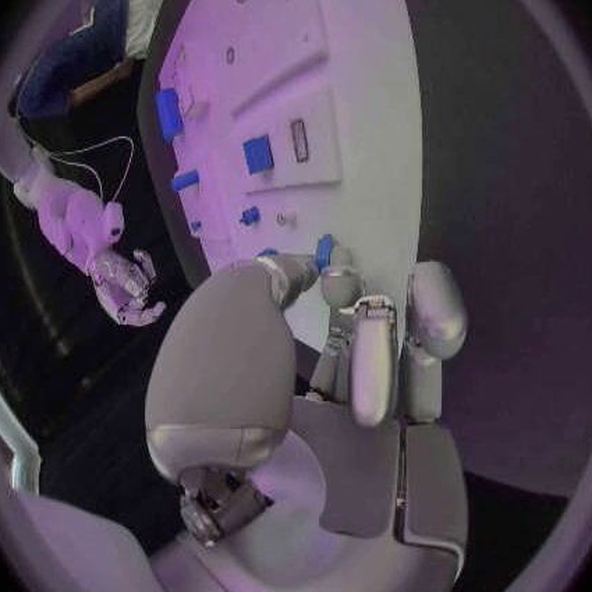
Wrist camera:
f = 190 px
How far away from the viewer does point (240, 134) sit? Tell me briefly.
The depth at point (240, 134) is 0.149 meters.
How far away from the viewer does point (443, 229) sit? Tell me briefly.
The depth at point (443, 229) is 0.088 meters.
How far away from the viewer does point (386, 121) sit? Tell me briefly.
The depth at point (386, 121) is 0.080 meters.
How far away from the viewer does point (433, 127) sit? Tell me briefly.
The depth at point (433, 127) is 0.067 meters.
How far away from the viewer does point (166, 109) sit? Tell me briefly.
The depth at point (166, 109) is 0.183 meters.
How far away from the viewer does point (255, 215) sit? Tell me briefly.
The depth at point (255, 215) is 0.188 meters.
